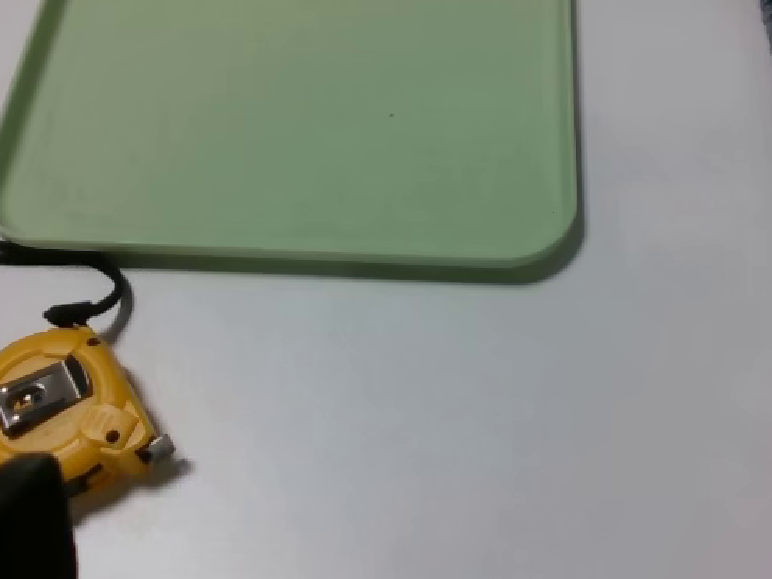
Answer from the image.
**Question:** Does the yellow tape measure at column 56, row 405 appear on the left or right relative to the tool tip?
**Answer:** left

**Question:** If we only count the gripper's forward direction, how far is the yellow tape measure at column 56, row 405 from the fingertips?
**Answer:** 20.5 cm from the fingertips.

